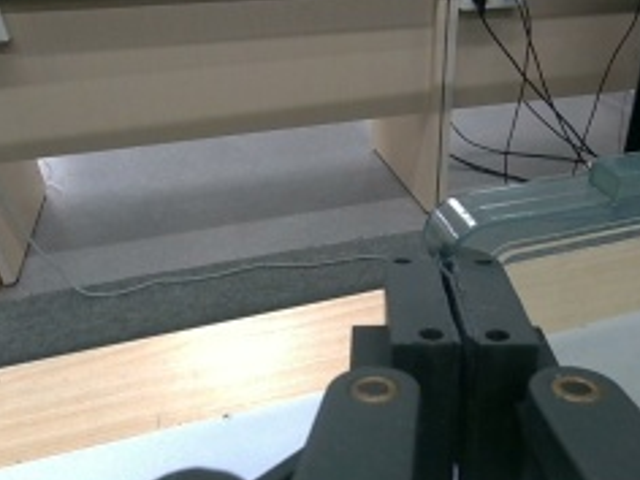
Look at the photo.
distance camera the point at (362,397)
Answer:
about 7 cm
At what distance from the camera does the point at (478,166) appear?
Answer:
about 201 cm
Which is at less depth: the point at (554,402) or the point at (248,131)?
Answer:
the point at (554,402)
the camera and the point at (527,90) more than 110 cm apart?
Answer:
yes
